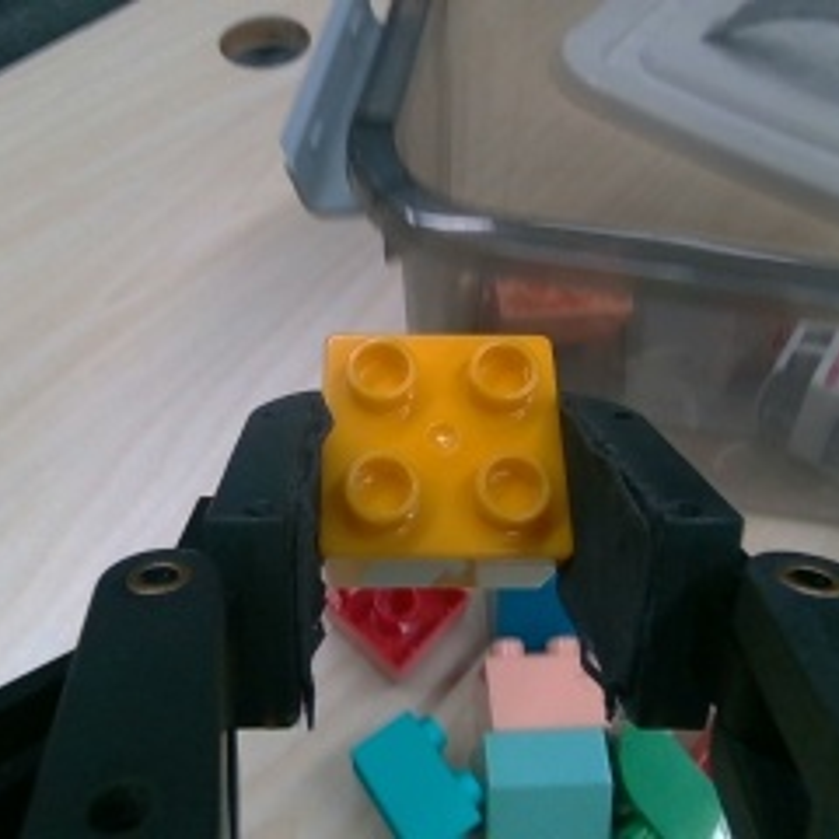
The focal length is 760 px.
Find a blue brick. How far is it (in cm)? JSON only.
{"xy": [550, 781], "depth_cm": 19.0}
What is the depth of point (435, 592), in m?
0.23
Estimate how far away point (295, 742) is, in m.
0.23
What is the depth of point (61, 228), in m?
0.34
